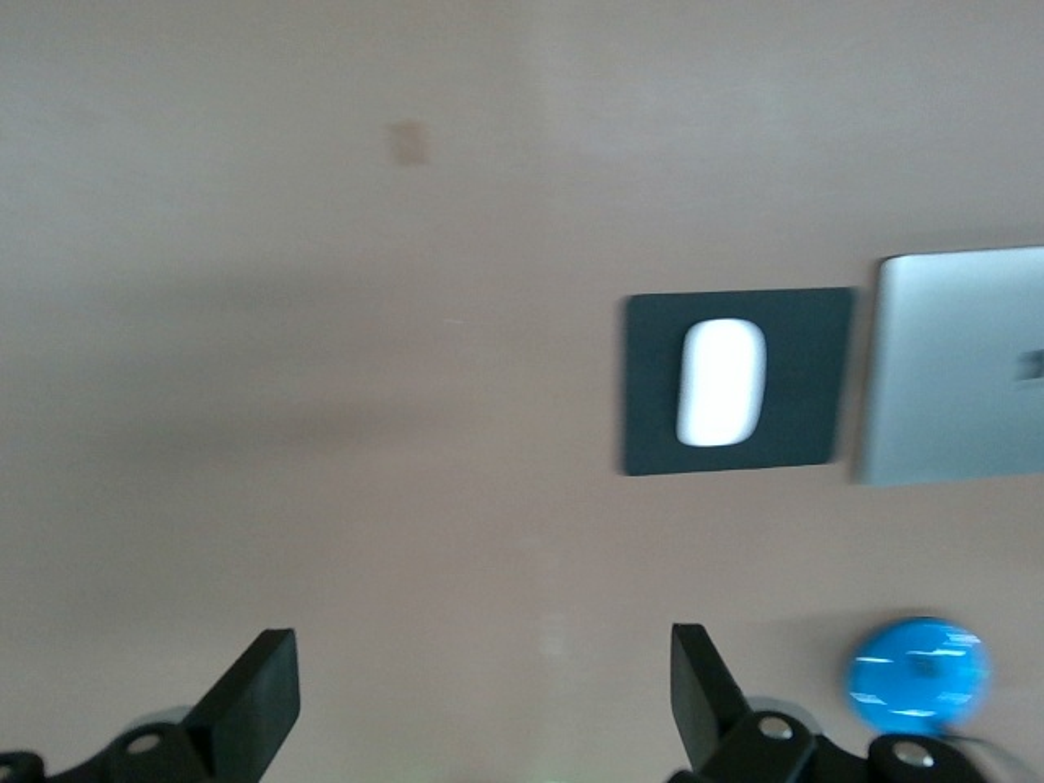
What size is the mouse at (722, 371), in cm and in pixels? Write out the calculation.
Real size ~ 11.4 cm
Edges: (717, 446), (727, 319)
Size in the image = sqrt((727 - 717)**2 + (446 - 319)**2) = 127 px
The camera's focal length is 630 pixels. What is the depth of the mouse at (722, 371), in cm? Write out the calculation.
Depth = focal length * real size / size in the image = 630 * 11.4 / 127 = 56.6 cm
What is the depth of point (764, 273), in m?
0.517
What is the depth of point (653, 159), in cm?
48.1
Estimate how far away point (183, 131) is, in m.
0.451
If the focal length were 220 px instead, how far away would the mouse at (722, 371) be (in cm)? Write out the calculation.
Depth = focal length * real size / size in the image = 220 * 11.4 / 127 = 19.7 cm
